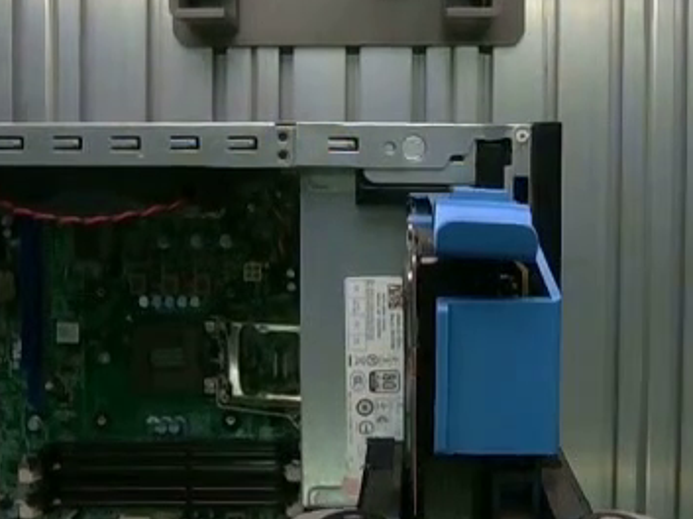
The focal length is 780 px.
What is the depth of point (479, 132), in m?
0.296
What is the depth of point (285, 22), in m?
0.459
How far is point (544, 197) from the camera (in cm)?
30.0
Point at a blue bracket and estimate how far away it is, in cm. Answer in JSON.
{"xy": [497, 346], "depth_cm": 12.6}
